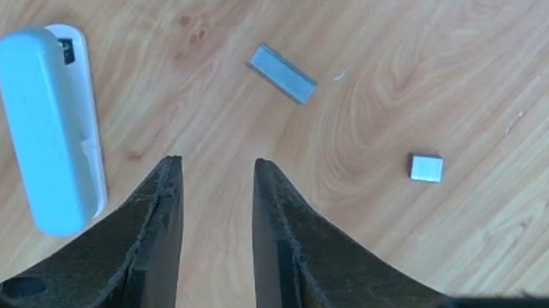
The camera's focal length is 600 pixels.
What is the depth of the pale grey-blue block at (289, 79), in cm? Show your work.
Physical size ~ 3.5 cm
Opposite edges: (255, 53), (310, 95)
Apparent size = sqrt((310 - 255)**2 + (95 - 53)**2) = 69 px
Distance = focal length * physical size / apparent size = 600 * 3.5 / 69 = 30.4 cm
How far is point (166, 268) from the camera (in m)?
0.093
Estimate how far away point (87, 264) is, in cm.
8.3
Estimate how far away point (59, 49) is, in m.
0.287
